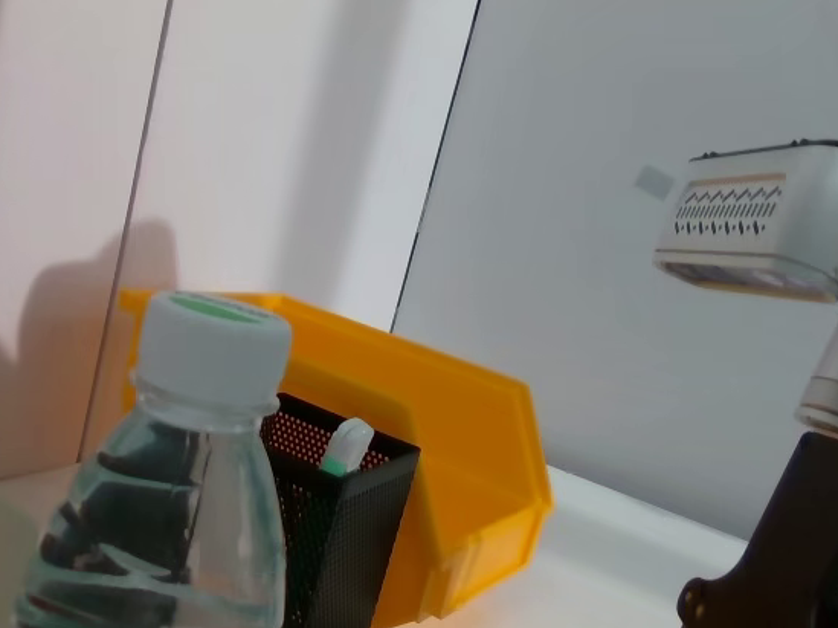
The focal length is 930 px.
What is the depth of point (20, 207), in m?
0.46
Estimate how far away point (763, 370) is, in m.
0.78
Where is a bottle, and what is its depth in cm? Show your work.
Location: (165, 567)
Endpoints: (65, 500), (282, 535)
Size in the image = sqrt((282 - 65)^2 + (535 - 500)^2) = 220 px
True size: about 4.8 cm
Distance from the camera = focal length * true size / size in the image = 930 * 4.8 / 220 = 20.3 cm
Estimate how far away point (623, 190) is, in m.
0.81
